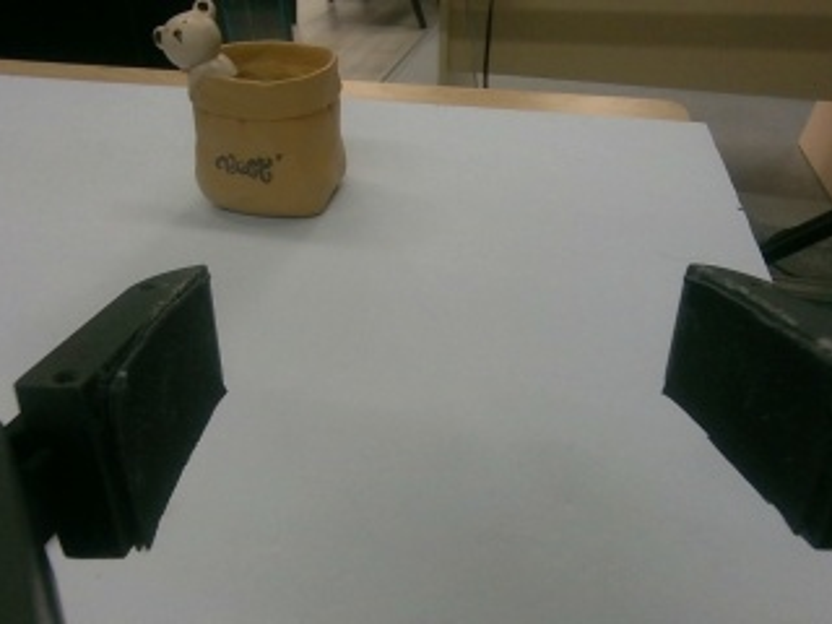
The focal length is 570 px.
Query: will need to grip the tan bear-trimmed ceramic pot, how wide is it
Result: 7.4 cm
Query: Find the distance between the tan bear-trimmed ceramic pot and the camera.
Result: 28.8 cm
